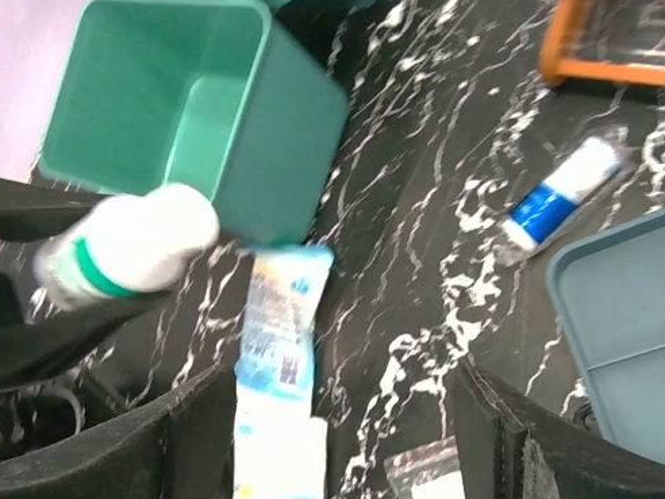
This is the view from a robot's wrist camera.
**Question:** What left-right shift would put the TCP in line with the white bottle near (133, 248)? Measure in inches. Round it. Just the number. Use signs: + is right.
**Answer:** -4

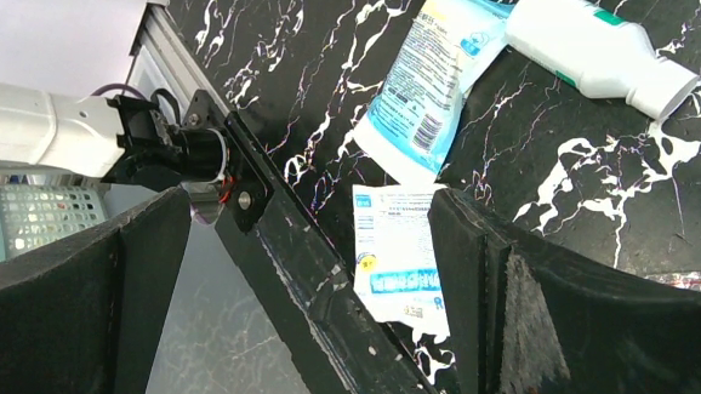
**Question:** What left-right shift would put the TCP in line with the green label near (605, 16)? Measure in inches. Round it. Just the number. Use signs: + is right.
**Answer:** 6

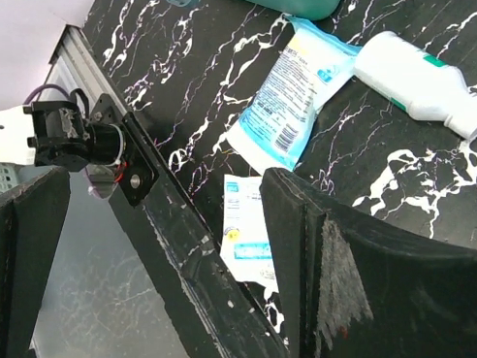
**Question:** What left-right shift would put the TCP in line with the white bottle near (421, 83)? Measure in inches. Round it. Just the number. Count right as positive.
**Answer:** 7

